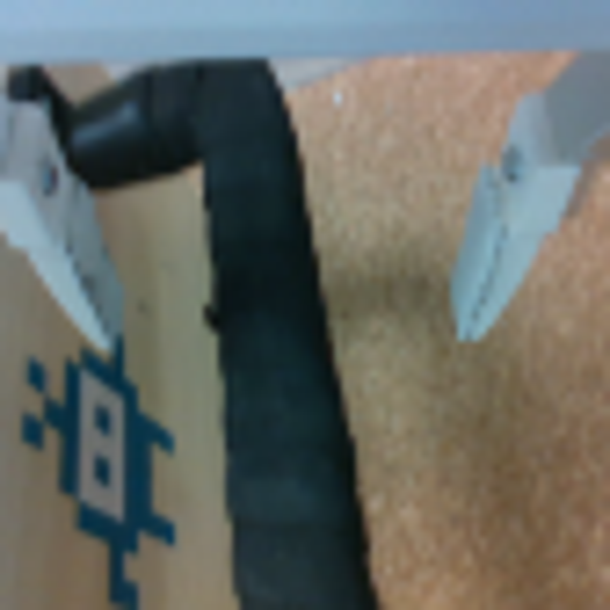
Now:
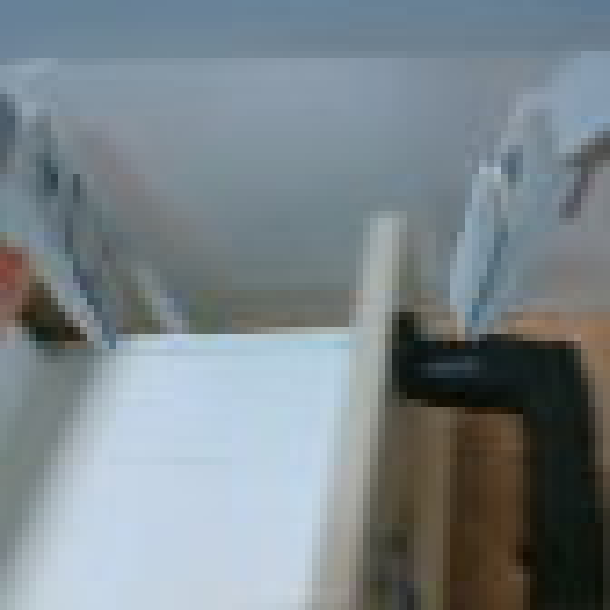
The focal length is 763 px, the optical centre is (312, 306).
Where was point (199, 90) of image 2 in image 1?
out of view
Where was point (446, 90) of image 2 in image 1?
out of view
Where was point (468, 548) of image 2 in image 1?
hidden
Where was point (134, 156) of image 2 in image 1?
out of view
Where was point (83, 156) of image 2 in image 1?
out of view
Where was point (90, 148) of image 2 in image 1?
out of view
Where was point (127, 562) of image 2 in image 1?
out of view
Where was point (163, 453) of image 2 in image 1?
out of view
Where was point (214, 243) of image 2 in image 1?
out of view
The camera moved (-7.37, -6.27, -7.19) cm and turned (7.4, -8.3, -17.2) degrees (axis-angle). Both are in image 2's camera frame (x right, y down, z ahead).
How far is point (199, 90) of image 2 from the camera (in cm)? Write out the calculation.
Match in image 1: out of view, so can't triangulate
Estimated depth: about 44.6 cm
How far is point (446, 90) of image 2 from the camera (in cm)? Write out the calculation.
Match in image 1: out of view, so can't triangulate
Estimated depth: about 42.1 cm
